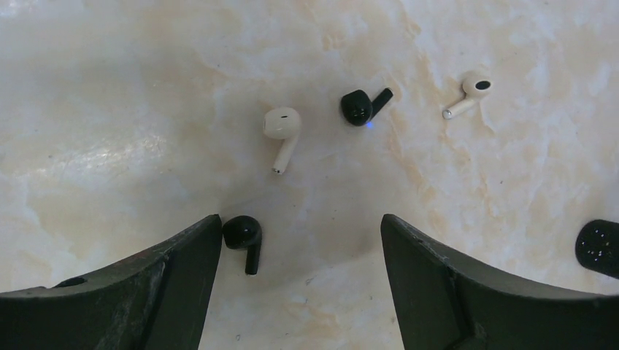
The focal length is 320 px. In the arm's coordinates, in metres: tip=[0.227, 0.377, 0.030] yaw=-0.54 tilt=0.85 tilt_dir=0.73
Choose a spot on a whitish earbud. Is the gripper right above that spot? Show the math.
Whitish earbud: at (282, 119)
Going straight down, the gripper lands at: (292, 214)
Offset right in the picture: about -0.008 m
Offset up in the picture: about 0.046 m
Picture right, in the arm's axes = (cos(yaw), sin(yaw)) = (cos(-0.54), sin(-0.54)) = (0.858, -0.514)
Picture up, in the arm's axes = (-sin(yaw), cos(yaw)) = (0.514, 0.858)
Move = offset right * picture right + offset up * picture up = -0.008 * (0.858, -0.514) + 0.046 * (0.514, 0.858) = (0.017, 0.044) m
Target = tip + move = (0.227, 0.377) + (0.017, 0.044) = (0.244, 0.421) m
Length of the move = sqrt(0.017^2 + 0.044^2) = 0.047 m
Lined up (within 0.02 m)? 0.047 >= 0.02, so no
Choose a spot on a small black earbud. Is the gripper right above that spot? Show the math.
Small black earbud: at (241, 229)
Going straight down, the gripper lands at: (292, 214)
Offset right in the picture: about -0.027 m
Offset up in the picture: about -0.004 m
Picture right, in the arm's axes = (cos(yaw), sin(yaw)) = (cos(-0.54), sin(-0.54)) = (0.858, -0.514)
Picture up, in the arm's axes = (-sin(yaw), cos(yaw)) = (0.514, 0.858)
Move = offset right * picture right + offset up * picture up = -0.027 * (0.858, -0.514) + (-0.004) * (0.514, 0.858) = (-0.025, 0.010) m
Target = tip + move = (0.227, 0.377) + (-0.025, 0.010) = (0.202, 0.387) m
Length of the move = sqrt((-0.025)^2 + 0.010^2) = 0.027 m
Lined up (within 0.02 m)? 0.027 >= 0.02, so no
